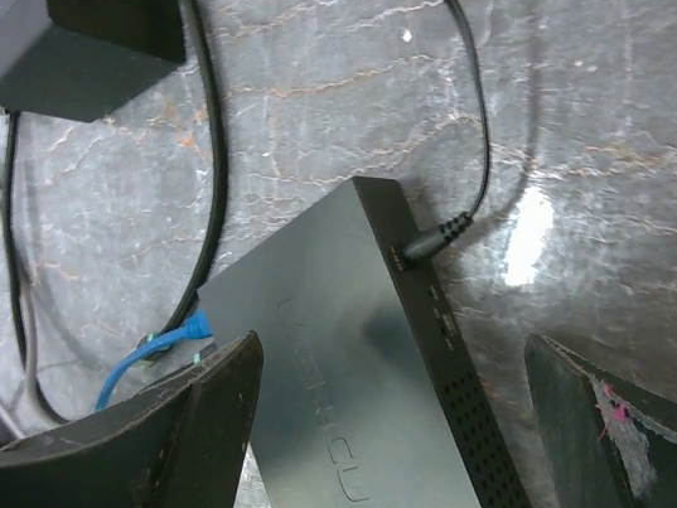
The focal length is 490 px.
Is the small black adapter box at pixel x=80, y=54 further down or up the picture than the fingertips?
Up
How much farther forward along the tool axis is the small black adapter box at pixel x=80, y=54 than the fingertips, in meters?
Approximately 0.140 meters
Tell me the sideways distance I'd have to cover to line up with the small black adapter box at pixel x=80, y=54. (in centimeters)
Left: 14.2 centimeters
